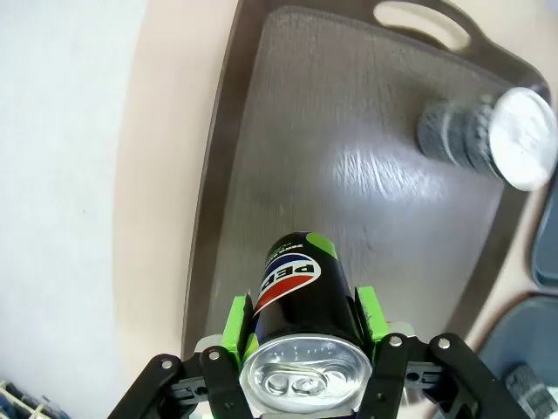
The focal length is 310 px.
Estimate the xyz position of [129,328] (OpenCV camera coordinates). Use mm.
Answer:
(-181, 120, 322)

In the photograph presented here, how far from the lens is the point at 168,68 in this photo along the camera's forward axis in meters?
0.227

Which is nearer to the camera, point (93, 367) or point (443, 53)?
point (443, 53)

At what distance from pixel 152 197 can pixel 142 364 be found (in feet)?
0.723

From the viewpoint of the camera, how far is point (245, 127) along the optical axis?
24.2 centimetres

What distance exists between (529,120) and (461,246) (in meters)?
0.173

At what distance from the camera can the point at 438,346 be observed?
0.297 feet

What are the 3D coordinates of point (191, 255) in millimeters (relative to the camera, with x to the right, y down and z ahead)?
(-79, 25, 256)

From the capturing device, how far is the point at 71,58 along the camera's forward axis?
0.727 ft

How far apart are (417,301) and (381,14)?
26.7 cm

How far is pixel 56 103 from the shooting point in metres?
0.237

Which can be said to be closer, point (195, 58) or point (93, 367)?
point (195, 58)

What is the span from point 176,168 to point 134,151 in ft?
0.143

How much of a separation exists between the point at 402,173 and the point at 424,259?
0.087 meters

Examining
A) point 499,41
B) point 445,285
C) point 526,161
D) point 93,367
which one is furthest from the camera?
point 93,367

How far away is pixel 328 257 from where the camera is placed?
0.508 feet

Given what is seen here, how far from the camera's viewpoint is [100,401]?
49.71 inches

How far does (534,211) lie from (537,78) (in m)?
0.139

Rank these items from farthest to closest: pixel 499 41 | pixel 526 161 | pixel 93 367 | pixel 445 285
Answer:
pixel 93 367 > pixel 445 285 > pixel 499 41 > pixel 526 161

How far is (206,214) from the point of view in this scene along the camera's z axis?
0.254 meters

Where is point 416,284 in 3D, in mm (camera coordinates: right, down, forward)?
(128, 57, 286)

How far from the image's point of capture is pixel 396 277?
284mm

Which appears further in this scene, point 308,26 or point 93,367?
point 93,367
